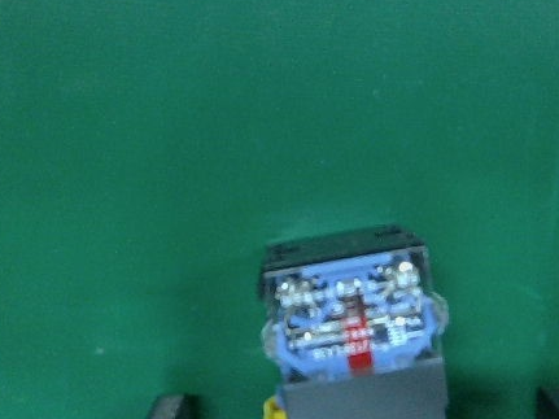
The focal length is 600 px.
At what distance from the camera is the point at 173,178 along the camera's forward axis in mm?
135

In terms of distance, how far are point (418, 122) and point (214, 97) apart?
0.046m

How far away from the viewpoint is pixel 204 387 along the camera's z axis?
0.470 feet

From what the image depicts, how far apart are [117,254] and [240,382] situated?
41 millimetres

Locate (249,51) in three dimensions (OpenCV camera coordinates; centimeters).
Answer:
(-0.6, -3.4, 13.1)

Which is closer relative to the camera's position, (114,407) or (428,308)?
(428,308)

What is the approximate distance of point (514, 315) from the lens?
14.1 cm

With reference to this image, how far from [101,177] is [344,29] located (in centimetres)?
6.2

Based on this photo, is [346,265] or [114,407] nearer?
[346,265]

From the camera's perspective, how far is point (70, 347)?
0.461 feet

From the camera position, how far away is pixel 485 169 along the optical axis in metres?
0.135

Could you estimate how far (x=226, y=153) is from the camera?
0.134 m

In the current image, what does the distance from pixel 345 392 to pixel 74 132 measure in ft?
0.260

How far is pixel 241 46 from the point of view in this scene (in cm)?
13.1

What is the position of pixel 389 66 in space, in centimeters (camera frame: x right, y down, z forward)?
(2.4, -3.2, 13.2)

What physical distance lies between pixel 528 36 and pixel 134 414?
125 millimetres

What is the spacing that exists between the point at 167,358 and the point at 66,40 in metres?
0.074

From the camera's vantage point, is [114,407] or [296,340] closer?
[296,340]

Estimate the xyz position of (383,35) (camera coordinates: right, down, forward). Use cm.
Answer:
(2.3, -3.8, 13.1)

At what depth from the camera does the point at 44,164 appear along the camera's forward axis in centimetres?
13.4

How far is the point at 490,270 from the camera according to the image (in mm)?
139
